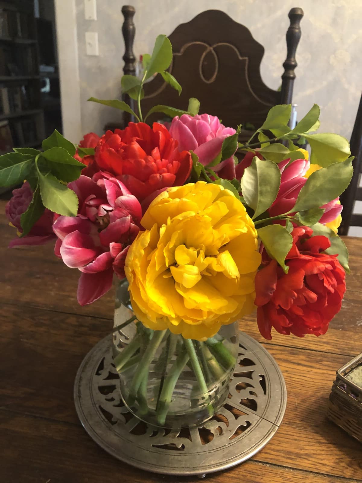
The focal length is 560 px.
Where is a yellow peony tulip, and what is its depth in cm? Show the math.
Location: (194, 262)
Edges: (178, 333), (210, 184)
Size in pixels = √((210 - 178)² + (333 - 184)²) = 152 px
Real size ≈ 11.5 cm
Distance = focal length × real size / size in pixels = 560 × 11.5 / 152 = 42.4 cm
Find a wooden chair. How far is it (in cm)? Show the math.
Location: (217, 67)
Edges: (123, 57), (294, 76)
Size in pixels = √((294 - 123)² + (76 - 57)²) = 172 px
Real size ≈ 39.5 cm
Distance = focal length × real size / size in pixels = 560 × 39.5 / 172 = 128.6 cm
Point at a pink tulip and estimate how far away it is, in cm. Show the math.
Location: (98, 233)
Edges: (84, 305), (108, 173)
Size in pixels = √((108 - 84)² + (305 - 173)²) = 134 px
Real size ≈ 10.4 cm
Distance = focal length × real size / size in pixels = 560 × 10.4 / 134 = 43.5 cm
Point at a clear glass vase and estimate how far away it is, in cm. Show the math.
Location: (171, 369)
Edges: (114, 337), (224, 401)
Size in pixels = √((224 - 114)² + (401 - 337)²) = 127 px
Real size ≈ 12.3 cm
Distance = focal length × real size / size in pixels = 560 × 12.3 / 127 = 54.2 cm
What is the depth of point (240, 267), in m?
0.43
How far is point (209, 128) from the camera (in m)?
0.48
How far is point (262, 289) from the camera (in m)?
0.42
